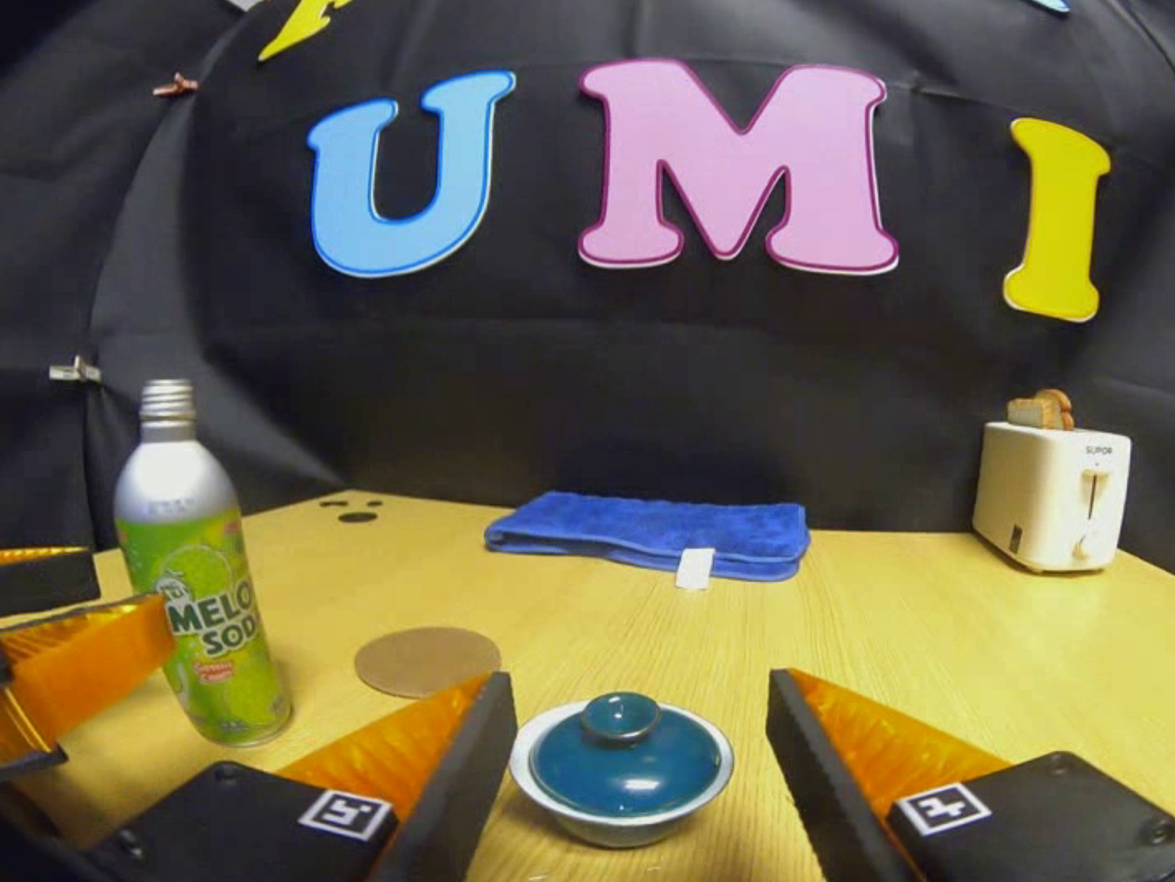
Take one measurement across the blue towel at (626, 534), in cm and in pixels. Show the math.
True span ≈ 37.5 cm
Edge pixels: (488, 528), (807, 544)
Span in the image = √((807 - 488)² + (544 - 528)²) = 319 px
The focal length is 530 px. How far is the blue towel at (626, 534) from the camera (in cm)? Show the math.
Depth = focal length · true span / span in the image = 530 · 37.5 / 319 = 62.3 cm
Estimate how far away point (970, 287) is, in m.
0.550
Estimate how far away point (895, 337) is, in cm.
60.0
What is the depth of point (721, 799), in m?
0.192
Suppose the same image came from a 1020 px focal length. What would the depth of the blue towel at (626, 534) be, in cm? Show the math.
Depth = focal length · true span / span in the image = 1020 · 37.5 / 319 = 119.9 cm
